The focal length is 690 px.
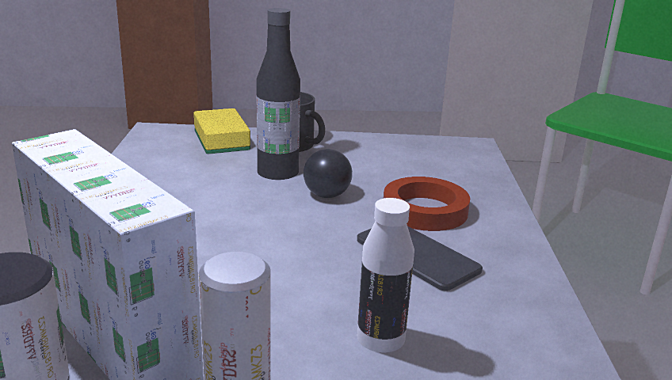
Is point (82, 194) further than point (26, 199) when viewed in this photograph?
No

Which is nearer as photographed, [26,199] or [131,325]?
[131,325]

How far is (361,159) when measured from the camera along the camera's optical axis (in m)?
1.052

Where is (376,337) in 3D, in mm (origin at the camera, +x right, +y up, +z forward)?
(37, -136, 631)

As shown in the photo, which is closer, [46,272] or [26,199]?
[46,272]

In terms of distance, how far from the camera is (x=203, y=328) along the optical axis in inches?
20.38

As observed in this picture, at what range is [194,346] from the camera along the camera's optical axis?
0.567 m

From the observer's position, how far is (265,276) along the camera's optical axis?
0.504m

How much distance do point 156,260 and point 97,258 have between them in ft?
0.179

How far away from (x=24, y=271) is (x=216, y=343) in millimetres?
165

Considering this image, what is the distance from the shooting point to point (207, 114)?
3.634ft

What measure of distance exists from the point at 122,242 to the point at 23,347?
12.9 cm

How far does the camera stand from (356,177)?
0.990 meters

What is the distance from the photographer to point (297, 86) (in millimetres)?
931

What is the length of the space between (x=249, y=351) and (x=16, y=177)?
7.958 ft

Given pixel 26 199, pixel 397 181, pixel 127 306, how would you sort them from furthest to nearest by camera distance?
pixel 397 181 → pixel 26 199 → pixel 127 306

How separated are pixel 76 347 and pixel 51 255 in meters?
0.087

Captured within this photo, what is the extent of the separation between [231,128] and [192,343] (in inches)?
21.21

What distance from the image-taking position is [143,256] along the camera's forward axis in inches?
19.71

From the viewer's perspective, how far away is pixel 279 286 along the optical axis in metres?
0.728

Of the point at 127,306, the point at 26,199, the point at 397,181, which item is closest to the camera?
the point at 127,306

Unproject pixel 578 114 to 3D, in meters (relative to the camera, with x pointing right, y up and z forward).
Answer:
(0.761, 0.237, 2.154)

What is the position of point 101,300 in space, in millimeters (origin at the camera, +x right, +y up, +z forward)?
(-187, -88, 549)
